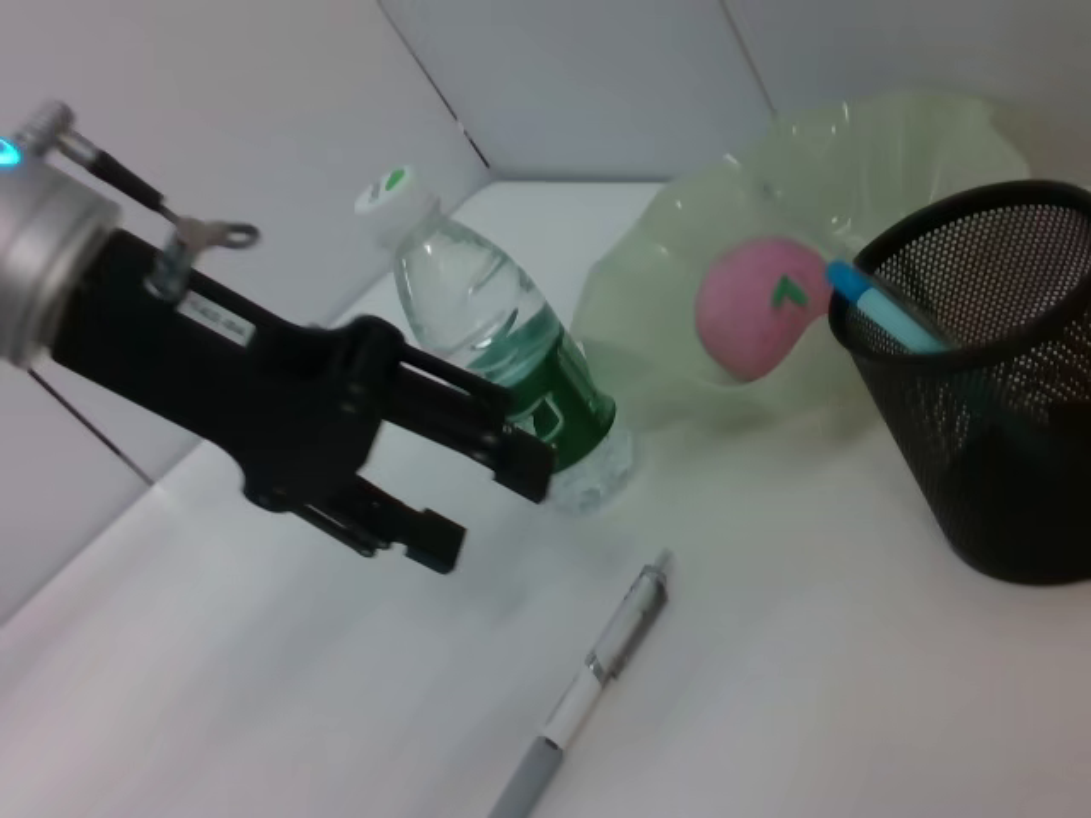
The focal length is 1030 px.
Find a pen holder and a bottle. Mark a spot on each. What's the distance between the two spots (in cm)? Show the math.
Pen holder: at (998, 411), depth ≈ 29.8 cm
Bottle: at (508, 365), depth ≈ 45.0 cm
Gap across the image ≈ 14.9 cm
Depth gap = 45.0 - 29.8 = 15.2 cm
Total distance = √(gap across the image² + depth gap²) = √(14.9² + 15.2²) = 21.3 cm
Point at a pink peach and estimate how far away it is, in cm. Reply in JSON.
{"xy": [759, 307], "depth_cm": 45.9}
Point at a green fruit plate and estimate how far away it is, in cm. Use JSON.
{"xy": [887, 154], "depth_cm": 51.6}
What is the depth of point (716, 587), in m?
0.416
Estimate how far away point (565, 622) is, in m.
0.450
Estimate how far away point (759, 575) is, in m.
0.409
